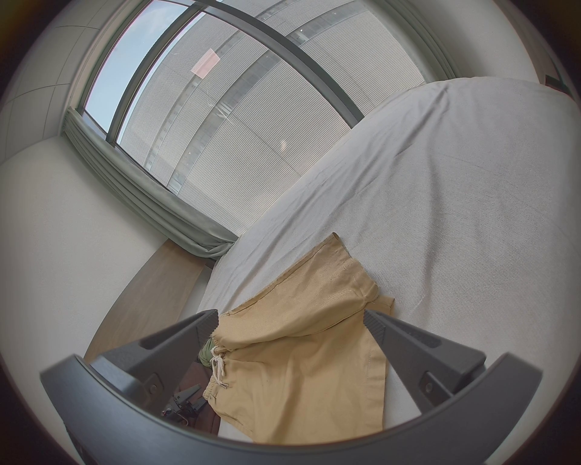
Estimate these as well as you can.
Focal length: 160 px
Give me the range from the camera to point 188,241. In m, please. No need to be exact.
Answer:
Around 1.12 meters.
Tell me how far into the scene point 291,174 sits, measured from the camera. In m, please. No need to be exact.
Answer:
Around 1.16 meters.
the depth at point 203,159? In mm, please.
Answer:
Around 1065 millimeters.
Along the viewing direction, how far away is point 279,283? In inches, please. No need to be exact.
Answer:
Around 16 inches.
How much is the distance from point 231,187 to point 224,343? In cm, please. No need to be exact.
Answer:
Around 114 centimeters.
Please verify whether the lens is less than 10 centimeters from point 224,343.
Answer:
No.
